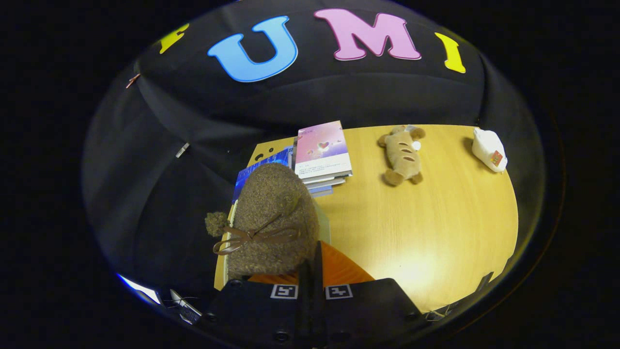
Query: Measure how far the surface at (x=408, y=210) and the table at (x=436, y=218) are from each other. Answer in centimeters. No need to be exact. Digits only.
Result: 9
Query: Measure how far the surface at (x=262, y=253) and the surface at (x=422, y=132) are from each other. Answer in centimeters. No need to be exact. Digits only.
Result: 55
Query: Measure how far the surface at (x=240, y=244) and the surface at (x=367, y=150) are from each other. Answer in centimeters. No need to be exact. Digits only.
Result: 53
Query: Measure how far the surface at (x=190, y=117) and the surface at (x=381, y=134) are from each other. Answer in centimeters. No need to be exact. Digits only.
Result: 93
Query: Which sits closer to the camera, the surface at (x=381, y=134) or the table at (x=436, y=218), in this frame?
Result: table at (x=436, y=218)
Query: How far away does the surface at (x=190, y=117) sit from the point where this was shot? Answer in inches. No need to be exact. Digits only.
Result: 23
